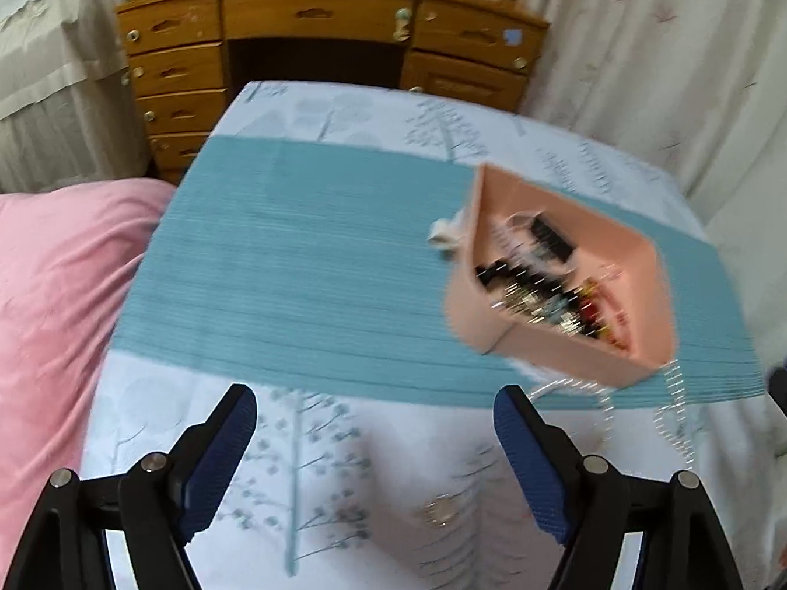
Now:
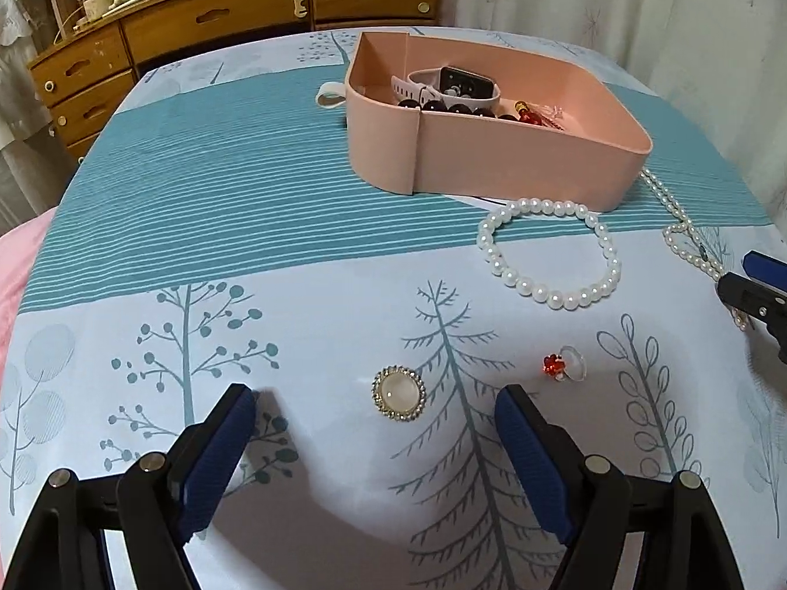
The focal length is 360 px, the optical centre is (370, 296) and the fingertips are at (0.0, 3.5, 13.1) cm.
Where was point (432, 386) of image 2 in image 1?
[461, 507]
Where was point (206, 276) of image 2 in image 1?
[315, 386]
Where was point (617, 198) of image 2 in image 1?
[635, 380]
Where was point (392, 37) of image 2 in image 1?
[505, 180]
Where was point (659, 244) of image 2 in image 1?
[649, 423]
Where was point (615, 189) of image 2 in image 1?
[634, 381]
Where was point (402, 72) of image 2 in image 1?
[503, 210]
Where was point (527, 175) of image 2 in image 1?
[573, 363]
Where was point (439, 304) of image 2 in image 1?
[481, 453]
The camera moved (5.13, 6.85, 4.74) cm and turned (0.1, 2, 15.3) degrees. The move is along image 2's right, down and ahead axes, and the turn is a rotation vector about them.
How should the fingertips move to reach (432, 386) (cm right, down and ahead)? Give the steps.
Same point in image 1: (461, 507)
Lens distortion: too large to triangulate
Depth by eye ≈ 12.3 cm
Right of the camera = (x - centre x) * depth / focal length = (432 - 370) * 12.3 / 360 = 2.1 cm
Down from the camera = (y - centre y) * depth / focal length = (386 - 296) * 12.3 / 360 = 3.1 cm
From the fingertips = (right, down, depth) - fingertips = (2.1, 3.1, 12.3) - (0.0, 3.5, 13.1) = (2.1, -0.4, -0.8) cm
Between the fingers? maybe
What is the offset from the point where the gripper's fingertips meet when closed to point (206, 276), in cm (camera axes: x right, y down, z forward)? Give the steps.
Same point in image 1: (315, 386)
Lens distortion: small
Without the rotation = (315, 386) rotated by (-0.1, -2, -15.3) degrees = (328, 400)
Disparity in y = 400 - 276 = 124 px
Pixels from centre = 400 - 296 = 104 px
Depth = (focal length * move down - pixels from centre * move ahead) / disparity = (360 * 6.85 - 104 * 4.74) / 124 = (2466 - 492.96) / 124 = 1973.04 / 124 = 15.9 cm
Right of the camera ≈ -7.9 cm
Down from the camera ≈ -1.0 cm
From the fingertips = (right, down, depth) - fingertips = (-7.9, -1.0, 15.9) - (0.0, 3.5, 13.1) = (-7.9, -4.5, 2.8) cm
Between the fingers? no
